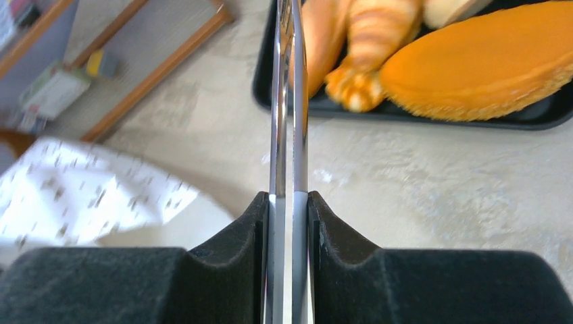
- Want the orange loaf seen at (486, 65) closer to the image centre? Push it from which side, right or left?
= right
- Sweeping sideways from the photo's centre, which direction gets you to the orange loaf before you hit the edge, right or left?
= right
